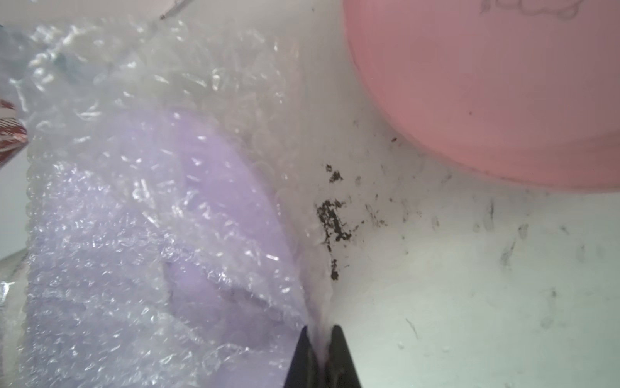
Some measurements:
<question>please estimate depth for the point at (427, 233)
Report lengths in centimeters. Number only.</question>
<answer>14.2</answer>
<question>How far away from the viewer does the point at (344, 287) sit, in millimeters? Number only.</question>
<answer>160</answer>
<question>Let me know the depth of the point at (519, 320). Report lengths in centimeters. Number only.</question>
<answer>12.2</answer>
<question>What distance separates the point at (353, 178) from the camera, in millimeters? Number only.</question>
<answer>162</answer>
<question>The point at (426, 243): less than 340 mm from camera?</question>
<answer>Yes.</answer>
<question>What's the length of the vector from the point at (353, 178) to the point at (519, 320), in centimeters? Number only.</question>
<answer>10.7</answer>
